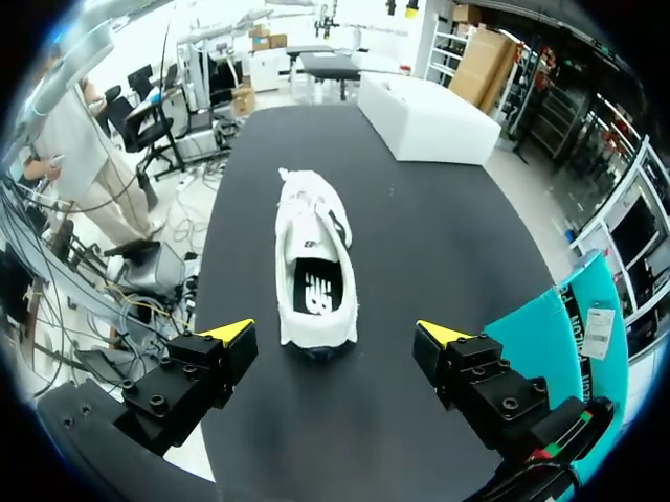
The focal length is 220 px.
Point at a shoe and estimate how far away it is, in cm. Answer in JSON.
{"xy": [317, 300], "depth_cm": 25.2}
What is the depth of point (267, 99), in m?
2.61
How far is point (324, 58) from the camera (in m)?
1.44
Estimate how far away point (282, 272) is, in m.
0.22
